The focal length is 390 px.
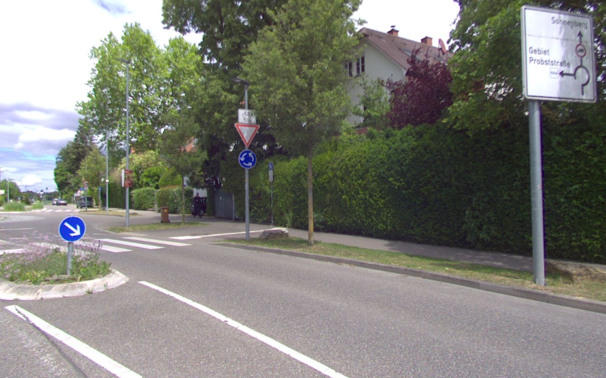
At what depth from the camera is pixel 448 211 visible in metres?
11.6

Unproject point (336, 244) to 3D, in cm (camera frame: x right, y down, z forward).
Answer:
(107, 173, 1260)

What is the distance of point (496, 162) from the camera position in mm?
10509

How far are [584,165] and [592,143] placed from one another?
1.64ft

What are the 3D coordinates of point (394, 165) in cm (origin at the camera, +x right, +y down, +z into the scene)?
(308, -79, 1321)

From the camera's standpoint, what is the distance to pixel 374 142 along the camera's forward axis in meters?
14.7

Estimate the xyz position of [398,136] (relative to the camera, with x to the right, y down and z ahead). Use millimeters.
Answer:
(3316, -1788, 13691)

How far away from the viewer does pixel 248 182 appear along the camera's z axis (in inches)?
843

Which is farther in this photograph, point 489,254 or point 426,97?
point 426,97

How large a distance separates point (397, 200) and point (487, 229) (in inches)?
124

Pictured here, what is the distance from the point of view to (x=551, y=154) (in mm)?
9546

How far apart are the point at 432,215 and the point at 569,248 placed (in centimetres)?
356

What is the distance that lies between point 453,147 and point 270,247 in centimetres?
602

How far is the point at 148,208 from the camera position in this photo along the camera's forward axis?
3926 cm

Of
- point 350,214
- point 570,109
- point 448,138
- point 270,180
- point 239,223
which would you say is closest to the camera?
point 570,109

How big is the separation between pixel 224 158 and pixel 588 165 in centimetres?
2032

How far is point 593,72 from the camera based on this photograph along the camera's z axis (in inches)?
268

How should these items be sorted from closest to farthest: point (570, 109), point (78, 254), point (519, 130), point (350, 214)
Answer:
point (570, 109) < point (78, 254) < point (519, 130) < point (350, 214)

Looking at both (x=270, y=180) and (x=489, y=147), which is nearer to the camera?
(x=489, y=147)

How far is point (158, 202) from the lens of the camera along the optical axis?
114 ft

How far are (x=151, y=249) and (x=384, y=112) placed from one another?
10733mm

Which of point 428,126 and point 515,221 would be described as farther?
point 428,126

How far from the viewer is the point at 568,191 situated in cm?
918
